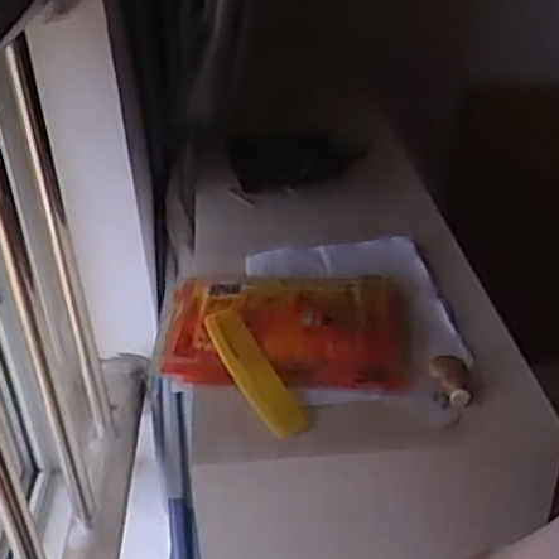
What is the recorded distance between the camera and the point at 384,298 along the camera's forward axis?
1.958 ft

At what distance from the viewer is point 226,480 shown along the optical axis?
0.48 m

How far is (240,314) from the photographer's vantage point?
577mm

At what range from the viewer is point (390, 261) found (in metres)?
0.66

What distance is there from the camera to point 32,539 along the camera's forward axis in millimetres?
508

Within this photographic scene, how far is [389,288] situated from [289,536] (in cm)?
21.5

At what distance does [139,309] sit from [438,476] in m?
0.49

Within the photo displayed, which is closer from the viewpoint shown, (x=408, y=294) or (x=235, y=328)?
(x=235, y=328)

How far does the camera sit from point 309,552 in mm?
497

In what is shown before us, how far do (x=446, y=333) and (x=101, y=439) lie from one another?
379mm

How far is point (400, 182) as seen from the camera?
0.80 meters

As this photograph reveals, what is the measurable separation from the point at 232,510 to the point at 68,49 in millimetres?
430

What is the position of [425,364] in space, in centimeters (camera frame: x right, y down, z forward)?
(10.2, 5.9, 53.8)

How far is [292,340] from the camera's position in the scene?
0.56 meters

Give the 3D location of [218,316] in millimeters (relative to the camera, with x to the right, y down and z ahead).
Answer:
(-44, 27, 562)

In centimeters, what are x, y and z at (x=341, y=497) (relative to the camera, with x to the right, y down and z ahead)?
(3.9, 13.8, 48.5)

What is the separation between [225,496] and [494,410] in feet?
0.60

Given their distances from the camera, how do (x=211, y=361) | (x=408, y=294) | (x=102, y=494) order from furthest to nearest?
1. (x=102, y=494)
2. (x=408, y=294)
3. (x=211, y=361)

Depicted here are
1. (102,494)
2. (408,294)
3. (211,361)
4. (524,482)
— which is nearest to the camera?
(524,482)

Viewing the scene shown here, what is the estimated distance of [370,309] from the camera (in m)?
0.58

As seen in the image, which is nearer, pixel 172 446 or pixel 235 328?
pixel 235 328

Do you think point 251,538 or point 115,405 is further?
point 115,405

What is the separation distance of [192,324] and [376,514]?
0.19 meters
